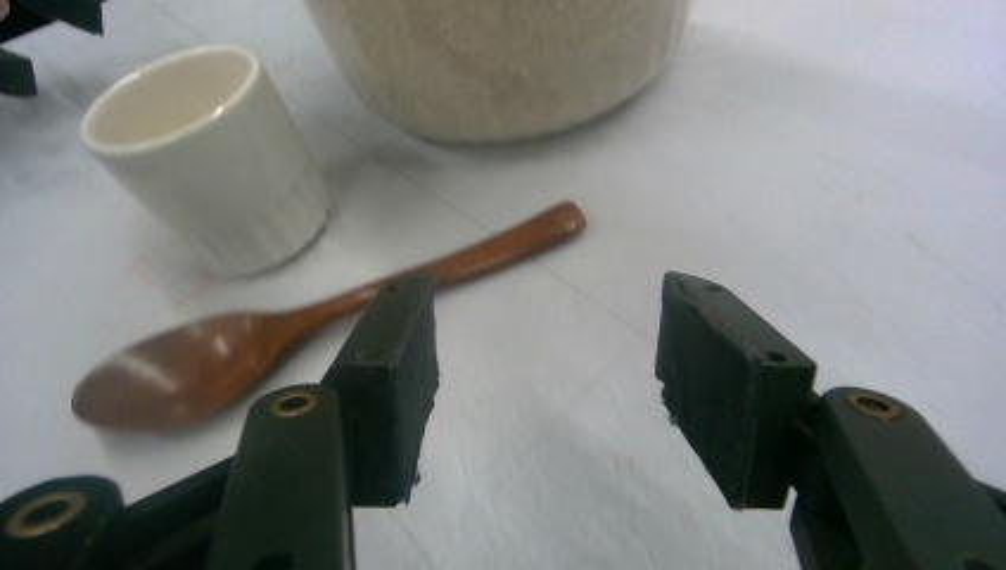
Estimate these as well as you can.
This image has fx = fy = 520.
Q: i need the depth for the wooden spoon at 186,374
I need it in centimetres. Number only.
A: 17.5
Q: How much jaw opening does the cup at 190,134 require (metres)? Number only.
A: 0.060
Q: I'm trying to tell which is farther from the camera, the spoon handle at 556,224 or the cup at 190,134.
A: spoon handle
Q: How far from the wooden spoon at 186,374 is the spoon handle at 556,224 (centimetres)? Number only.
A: 14.1
